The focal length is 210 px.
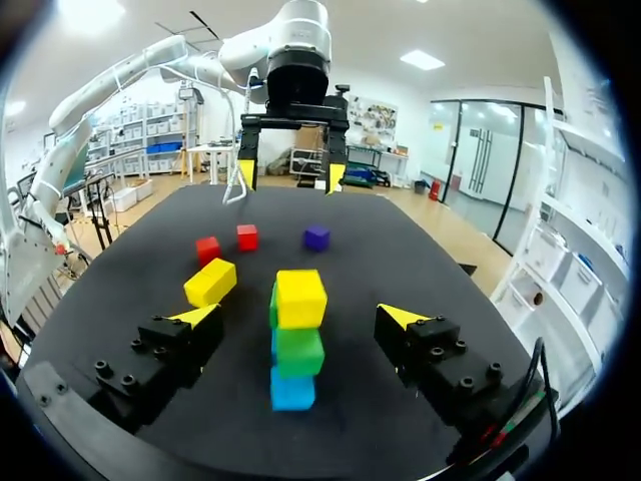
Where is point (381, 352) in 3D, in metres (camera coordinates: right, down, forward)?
(0.077, 0.122, 0.182)

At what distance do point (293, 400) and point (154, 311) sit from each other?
0.603 feet

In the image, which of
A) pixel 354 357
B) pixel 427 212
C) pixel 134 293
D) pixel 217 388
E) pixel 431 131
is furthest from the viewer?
pixel 431 131

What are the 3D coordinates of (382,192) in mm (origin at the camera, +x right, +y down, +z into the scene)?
(1401, -738, 3692)

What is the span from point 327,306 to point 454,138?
4708 millimetres

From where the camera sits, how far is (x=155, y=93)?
116.67 inches

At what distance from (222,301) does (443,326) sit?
0.225 metres

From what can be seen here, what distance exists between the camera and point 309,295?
0.129m

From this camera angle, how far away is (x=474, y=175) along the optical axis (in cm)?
289.6

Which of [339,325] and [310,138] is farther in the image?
[310,138]

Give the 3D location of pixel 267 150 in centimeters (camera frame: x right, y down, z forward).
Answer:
(-75.6, -162.7, 393.9)

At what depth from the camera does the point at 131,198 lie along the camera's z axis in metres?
2.132

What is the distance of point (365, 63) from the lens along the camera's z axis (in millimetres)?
3228

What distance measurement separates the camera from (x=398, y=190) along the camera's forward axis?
403.5 centimetres

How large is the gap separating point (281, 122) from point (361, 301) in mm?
246

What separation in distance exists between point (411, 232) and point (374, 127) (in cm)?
430.9

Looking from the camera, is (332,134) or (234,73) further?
(234,73)

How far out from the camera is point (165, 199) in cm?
48.3

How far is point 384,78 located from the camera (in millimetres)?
3400

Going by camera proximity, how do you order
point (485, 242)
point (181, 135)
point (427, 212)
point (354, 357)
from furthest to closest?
point (181, 135) > point (427, 212) > point (485, 242) > point (354, 357)

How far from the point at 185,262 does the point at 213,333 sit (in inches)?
8.98

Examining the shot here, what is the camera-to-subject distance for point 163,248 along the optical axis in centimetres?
29.7
